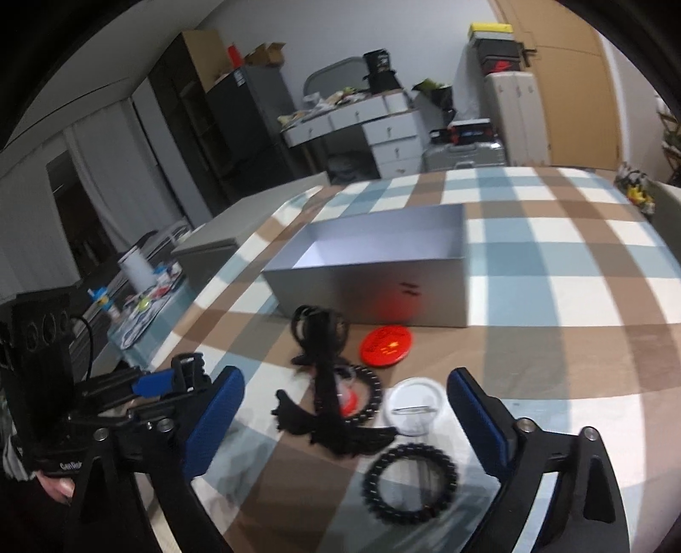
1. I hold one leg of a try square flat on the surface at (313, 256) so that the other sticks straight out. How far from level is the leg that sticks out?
1°.
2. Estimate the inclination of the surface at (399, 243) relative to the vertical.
4°.
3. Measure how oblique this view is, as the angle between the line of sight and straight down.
59°.
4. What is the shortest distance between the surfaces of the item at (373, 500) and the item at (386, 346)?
64mm.
